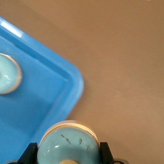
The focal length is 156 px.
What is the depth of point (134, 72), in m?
0.272
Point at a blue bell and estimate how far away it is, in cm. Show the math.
Location: (68, 154)
Edges: (37, 154), (99, 154)
Apparent size = 99 - 37 = 62 px
True size ≈ 5.3 cm
Distance from the camera = focal length * true size / apparent size = 156 * 5.3 / 62 = 13.3 cm
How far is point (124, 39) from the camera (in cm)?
26.7
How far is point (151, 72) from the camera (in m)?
0.275
